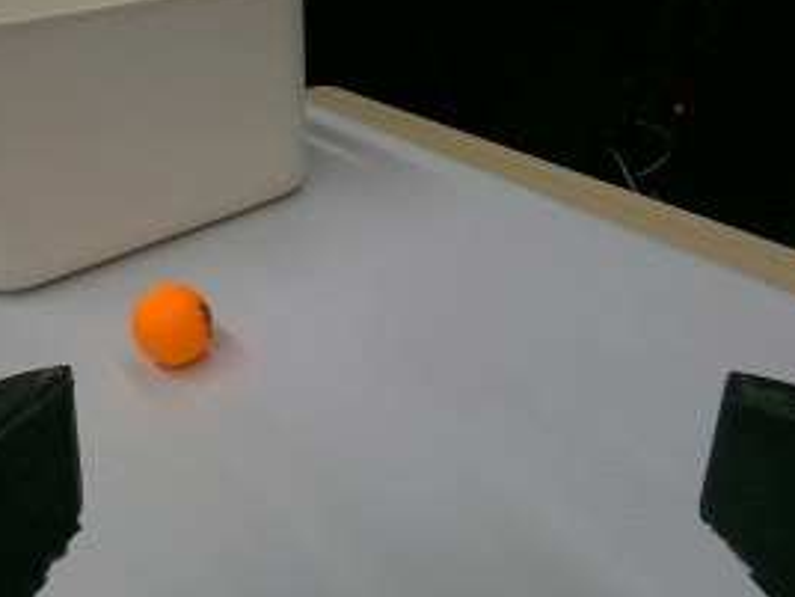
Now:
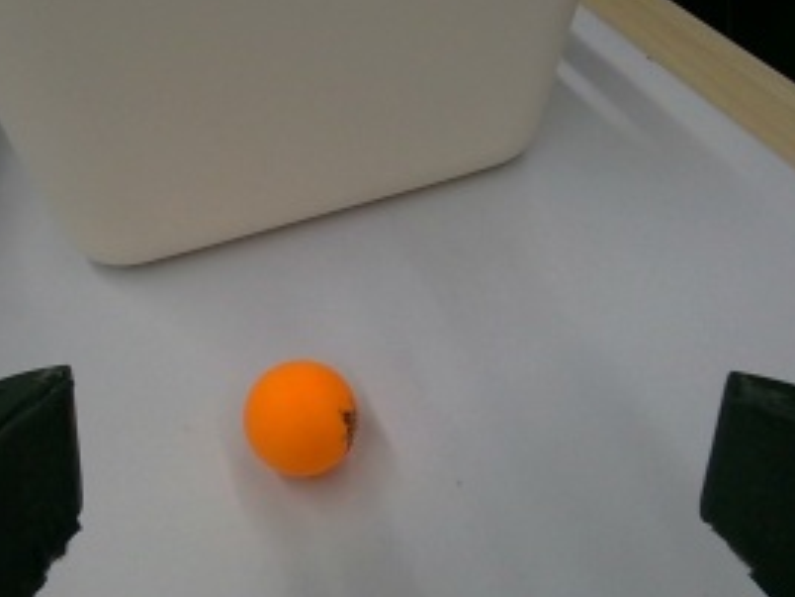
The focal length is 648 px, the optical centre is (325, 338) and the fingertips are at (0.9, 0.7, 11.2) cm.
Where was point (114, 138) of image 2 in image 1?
[5, 172]
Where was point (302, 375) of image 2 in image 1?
[165, 286]
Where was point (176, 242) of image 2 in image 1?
[59, 262]
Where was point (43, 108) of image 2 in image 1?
out of view
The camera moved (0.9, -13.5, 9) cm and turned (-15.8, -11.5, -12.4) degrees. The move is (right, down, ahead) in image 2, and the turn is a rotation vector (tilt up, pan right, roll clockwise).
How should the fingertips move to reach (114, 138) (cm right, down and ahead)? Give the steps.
Same point in image 1: (5, 172)
Lens distortion: small
Without the rotation = (5, 172) rotated by (15.8, 11.5, 12.4) degrees = (188, -75)
Disparity in y = -75 - 138 = -213 px
Pixels from centre = -75 - 338 = -413 px
Depth = (focal length * move down - pixels from centre * move ahead) / disparity = (648 * (-13.5) - (-413) * 9) / (-213) = (-8748 - (-3717)) / (-213) = -5031 / (-213) = 23.6 cm
Right of the camera = (x - centre x) * depth / focal length = (114 - 325) * 23.6 / 648 = -7.7 cm
Down from the camera = (y - centre y) * depth / focal length = (138 - 338) * 23.6 / 648 = -7.3 cm
Offset = (right, down, depth) - fingertips = (-7.7, -7.3, 23.6) - (0.9, 0.7, 11.2) = (-8.6, -8.0, 12.4) cm
Between the fingers? no
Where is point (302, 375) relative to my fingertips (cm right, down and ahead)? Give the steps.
Same point in image 1: (165, 286)
Lens distortion: small
Without the rotation = (165, 286) rotated by (15.8, 11.5, 12.4) degrees = (327, 81)
Disparity in y = 81 - 375 = -294 px
Pixels from centre = 81 - 338 = -257 px
Depth = (focal length * move down - pixels from centre * move ahead) / disparity = (648 * (-13.5) - (-257) * 9) / (-294) = (-8748 - (-2313)) / (-294) = -6435 / (-294) = 21.9 cm
Right of the camera = (x - centre x) * depth / focal length = (302 - 325) * 21.9 / 648 = -0.8 cm
Down from the camera = (y - centre y) * depth / focal length = (375 - 338) * 21.9 / 648 = 1.3 cm
Offset = (right, down, depth) - fingertips = (-0.8, 1.3, 21.9) - (0.9, 0.7, 11.2) = (-1.7, 0.6, 10.7) cm
Between the fingers? no
